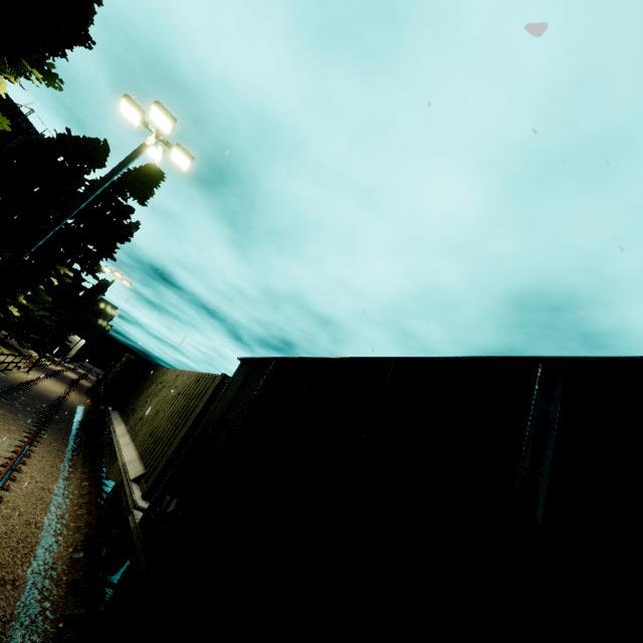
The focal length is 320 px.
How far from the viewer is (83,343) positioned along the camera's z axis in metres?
65.2

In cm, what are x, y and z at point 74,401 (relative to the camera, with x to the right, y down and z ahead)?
(-1827, 592, 2381)

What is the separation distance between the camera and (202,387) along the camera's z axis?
7734 millimetres

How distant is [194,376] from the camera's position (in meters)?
8.78

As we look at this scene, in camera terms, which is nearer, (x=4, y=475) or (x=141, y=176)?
(x=4, y=475)

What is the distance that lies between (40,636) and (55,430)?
11.9 meters

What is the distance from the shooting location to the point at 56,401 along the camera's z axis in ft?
64.5

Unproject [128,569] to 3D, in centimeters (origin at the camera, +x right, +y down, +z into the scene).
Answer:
(-273, 350, 454)

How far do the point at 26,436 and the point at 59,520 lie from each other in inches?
216

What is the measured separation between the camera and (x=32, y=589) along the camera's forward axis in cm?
488

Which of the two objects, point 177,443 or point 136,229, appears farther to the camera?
point 136,229

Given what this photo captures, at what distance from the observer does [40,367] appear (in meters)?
33.5

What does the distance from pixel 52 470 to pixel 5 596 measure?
614 cm

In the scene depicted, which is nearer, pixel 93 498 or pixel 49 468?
pixel 93 498

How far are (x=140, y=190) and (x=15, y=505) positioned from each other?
26.7m

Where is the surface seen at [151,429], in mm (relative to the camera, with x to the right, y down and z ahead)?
(-4540, 2879, 8570)

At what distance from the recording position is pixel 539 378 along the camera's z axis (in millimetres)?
1879

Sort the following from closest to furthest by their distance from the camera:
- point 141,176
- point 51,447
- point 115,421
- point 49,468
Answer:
point 49,468
point 51,447
point 115,421
point 141,176

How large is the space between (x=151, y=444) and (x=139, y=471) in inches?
40.0

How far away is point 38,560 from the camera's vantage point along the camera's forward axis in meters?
5.57

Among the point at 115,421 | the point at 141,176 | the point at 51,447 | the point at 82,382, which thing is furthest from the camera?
the point at 82,382

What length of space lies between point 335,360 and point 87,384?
51981 millimetres

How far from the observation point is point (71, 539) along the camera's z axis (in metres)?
6.55
